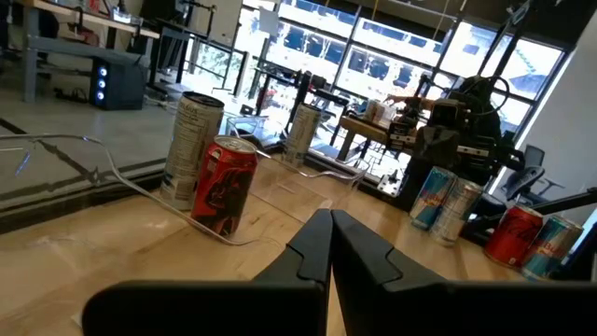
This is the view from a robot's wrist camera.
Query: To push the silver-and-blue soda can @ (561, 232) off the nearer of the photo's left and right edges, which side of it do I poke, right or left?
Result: Left.
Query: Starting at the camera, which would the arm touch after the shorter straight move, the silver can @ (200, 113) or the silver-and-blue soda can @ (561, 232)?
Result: The silver can.
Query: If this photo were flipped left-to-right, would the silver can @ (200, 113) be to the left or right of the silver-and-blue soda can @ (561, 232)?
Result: Right.
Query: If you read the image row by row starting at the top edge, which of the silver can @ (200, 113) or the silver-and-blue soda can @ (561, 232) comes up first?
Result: The silver can.
